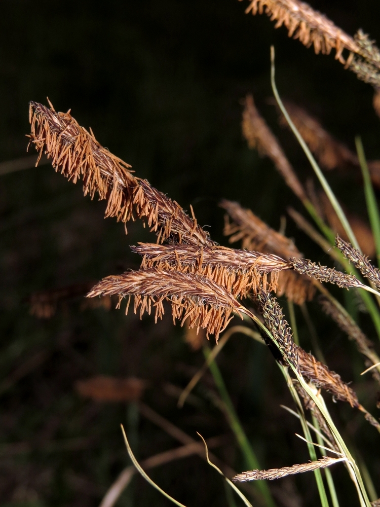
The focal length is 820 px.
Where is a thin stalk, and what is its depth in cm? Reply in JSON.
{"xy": [311, 158], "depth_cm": 14.6}
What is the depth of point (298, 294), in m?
0.133
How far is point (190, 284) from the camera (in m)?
0.109
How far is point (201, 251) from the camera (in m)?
0.112
